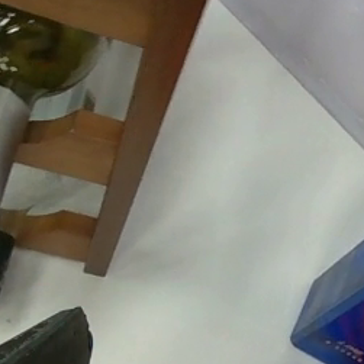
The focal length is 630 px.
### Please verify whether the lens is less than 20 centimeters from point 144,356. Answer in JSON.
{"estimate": false}

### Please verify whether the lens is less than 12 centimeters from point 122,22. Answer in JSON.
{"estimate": false}

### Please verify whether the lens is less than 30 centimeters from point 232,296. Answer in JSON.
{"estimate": false}

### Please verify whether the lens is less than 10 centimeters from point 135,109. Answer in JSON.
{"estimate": false}

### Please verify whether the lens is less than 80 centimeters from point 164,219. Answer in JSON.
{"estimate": true}

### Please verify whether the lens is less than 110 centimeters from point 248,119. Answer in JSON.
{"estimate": true}

